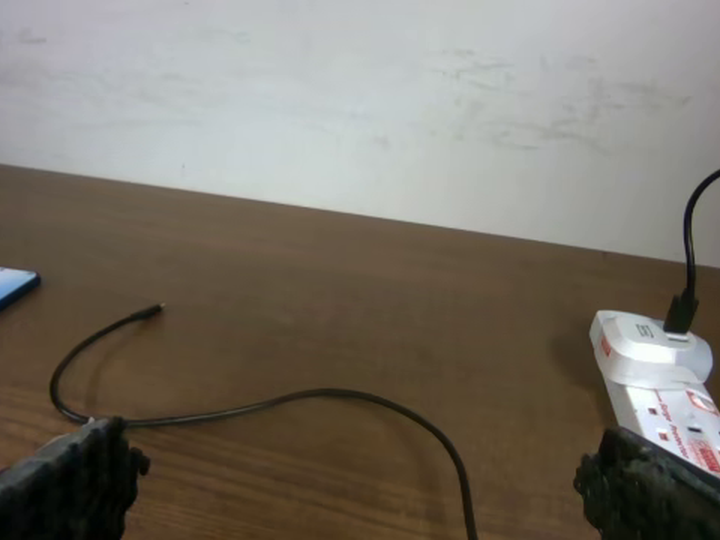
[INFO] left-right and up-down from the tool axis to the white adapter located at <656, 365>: Right: 19.7 centimetres and down: 12.7 centimetres.
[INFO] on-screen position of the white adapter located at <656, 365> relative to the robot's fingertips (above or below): Above.
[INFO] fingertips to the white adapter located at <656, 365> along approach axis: 20.4 centimetres.
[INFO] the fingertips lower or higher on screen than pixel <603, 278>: Lower.
